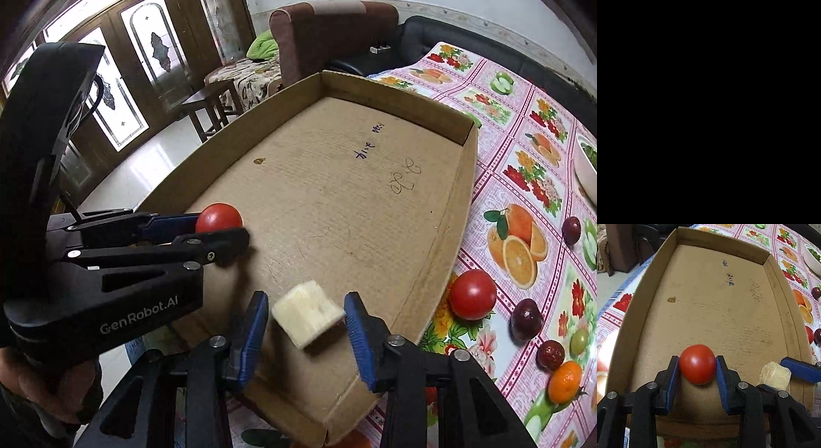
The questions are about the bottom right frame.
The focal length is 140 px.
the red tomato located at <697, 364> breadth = 3.1 centimeters
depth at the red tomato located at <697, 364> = 10.1 centimeters
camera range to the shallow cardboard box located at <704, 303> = 16.5 centimeters
